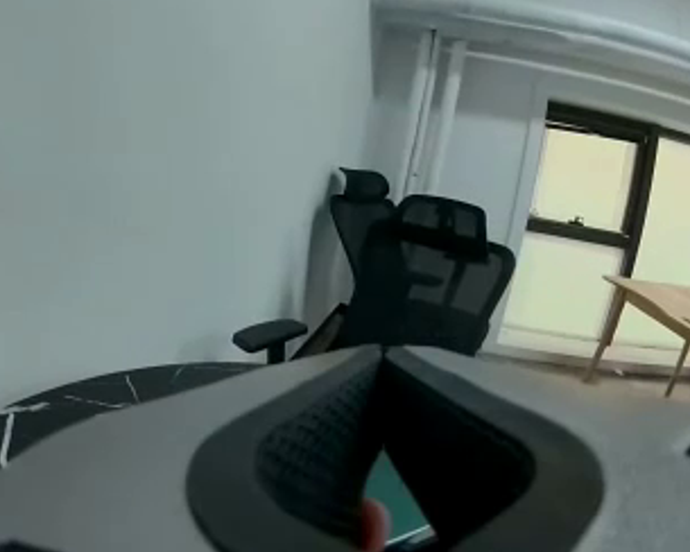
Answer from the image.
need distance the spot at pixel (292, 197) to the spot at pixel (154, 48)
Report lengths in feet. A rough figure will do. Reply in plain English.
3 ft or so.
What's the distance between the spot at pixel (471, 299) and the spot at pixel (317, 218), in feet? A rough figure will do. Reply in plain English.
3 ft
Camera-to-spot at pixel (471, 299) range, in feet? A rough figure will do. Reply in plain English.
The camera is 3 ft from the spot at pixel (471, 299).
From the camera, how far is the spot at pixel (317, 218), in feet? A rough figure will do. Reply in plain English.
About 6 ft.
For this image, determine the depth of the spot at pixel (496, 141). Report lengths in feet. A rough figure will do. Reply in plain English.
Its depth is about 6 ft.
Which is closer to the camera if you compare the spot at pixel (292, 197) and the spot at pixel (593, 200)? Reply in plain English.
the spot at pixel (292, 197)
